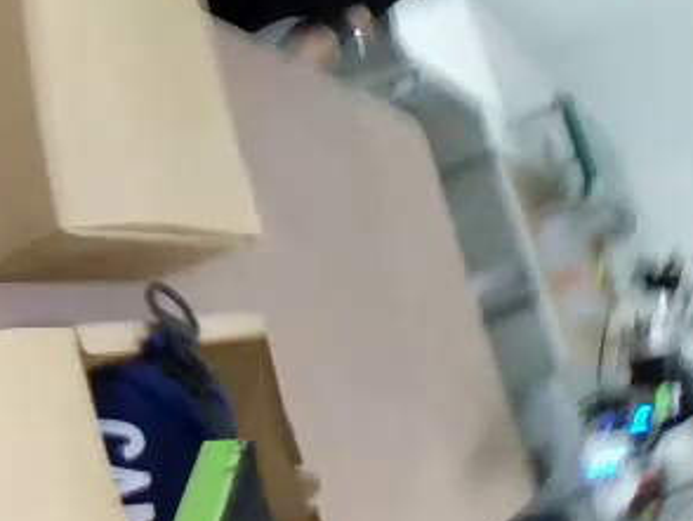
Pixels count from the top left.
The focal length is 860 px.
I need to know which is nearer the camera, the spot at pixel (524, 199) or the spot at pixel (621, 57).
Measured from the camera, the closer of the spot at pixel (524, 199) and the spot at pixel (621, 57) is the spot at pixel (524, 199).
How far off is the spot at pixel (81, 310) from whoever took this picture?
The range from the camera to the spot at pixel (81, 310) is 0.53 metres.
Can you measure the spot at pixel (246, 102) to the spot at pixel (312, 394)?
The spot at pixel (246, 102) and the spot at pixel (312, 394) sit about 0.28 metres from each other.
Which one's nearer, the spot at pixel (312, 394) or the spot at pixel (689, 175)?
From the camera's viewpoint, the closer of the spot at pixel (312, 394) and the spot at pixel (689, 175) is the spot at pixel (312, 394).
